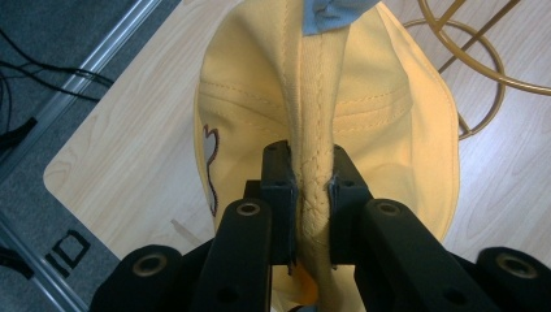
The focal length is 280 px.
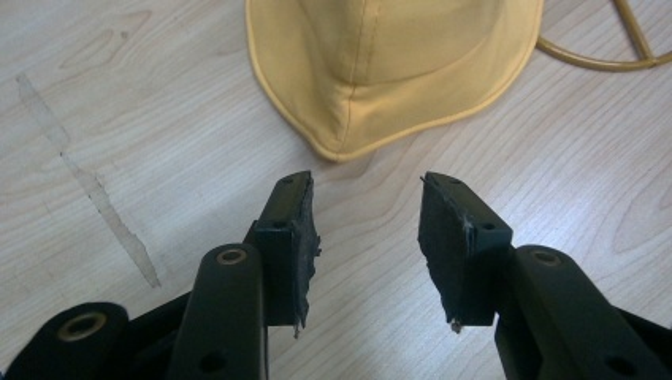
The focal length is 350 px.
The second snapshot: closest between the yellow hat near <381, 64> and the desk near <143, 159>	The yellow hat
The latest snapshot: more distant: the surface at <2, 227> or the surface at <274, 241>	The surface at <2, 227>
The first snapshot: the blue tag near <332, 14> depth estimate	7.9 centimeters
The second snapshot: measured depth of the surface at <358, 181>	18.9 centimeters
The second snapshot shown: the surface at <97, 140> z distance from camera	19.2 centimeters
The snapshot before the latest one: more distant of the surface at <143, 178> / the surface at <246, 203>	The surface at <143, 178>
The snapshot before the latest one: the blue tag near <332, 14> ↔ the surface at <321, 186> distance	4.9 centimeters
